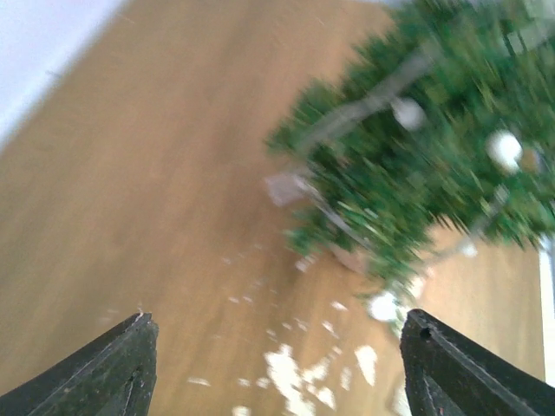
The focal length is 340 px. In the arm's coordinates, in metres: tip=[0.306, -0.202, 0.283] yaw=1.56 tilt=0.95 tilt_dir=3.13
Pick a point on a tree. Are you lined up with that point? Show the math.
Tree: at (405, 147)
Where the gripper would land if it went straight down: (283, 380)
Gap right in the image ≈ 0.081 m
Gap up in the image ≈ 0.122 m
Image right, in the arm's axes = (cos(yaw), sin(yaw)) = (cos(1.56), sin(1.56)) = (0.011, 1.000)
Image up, in the arm's axes = (-sin(yaw), cos(yaw)) = (-1.000, 0.011)
Move = gap right · image right + gap up · image up = 0.081 · (0.011, 1.000) + 0.122 · (-1.000, 0.011) = (-0.121, 0.082) m
Target = tip + move = (0.306, -0.202) + (-0.121, 0.082) = (0.185, -0.120) m
Distance to move = √((-0.121)² + 0.082²) = 0.146 m
Lined up (within 0.02 m)? 0.146 ≥ 0.02, so no
